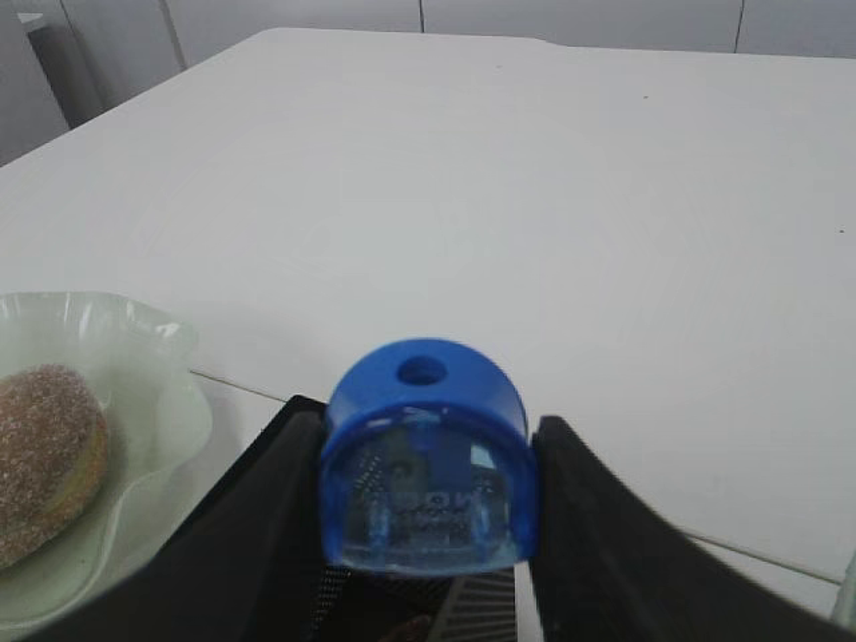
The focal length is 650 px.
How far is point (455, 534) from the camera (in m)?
0.101
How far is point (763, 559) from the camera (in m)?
0.258
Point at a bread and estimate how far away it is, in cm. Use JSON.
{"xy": [47, 456], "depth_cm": 28.0}
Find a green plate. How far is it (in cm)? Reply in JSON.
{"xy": [149, 348], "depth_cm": 34.3}
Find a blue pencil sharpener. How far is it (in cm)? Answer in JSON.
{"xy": [428, 456], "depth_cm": 10.0}
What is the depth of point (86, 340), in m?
0.358
